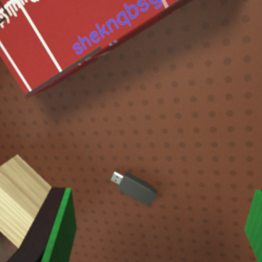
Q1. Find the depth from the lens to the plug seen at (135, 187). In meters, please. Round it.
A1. 0.19 m

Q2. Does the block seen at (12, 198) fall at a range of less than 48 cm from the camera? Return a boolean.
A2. true

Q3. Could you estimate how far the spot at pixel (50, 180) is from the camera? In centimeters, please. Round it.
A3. 22 cm

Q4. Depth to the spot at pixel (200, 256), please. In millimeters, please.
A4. 201 mm

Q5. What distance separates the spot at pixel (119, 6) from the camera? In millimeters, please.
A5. 118 mm

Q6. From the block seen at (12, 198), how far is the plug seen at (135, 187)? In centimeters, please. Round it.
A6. 9 cm

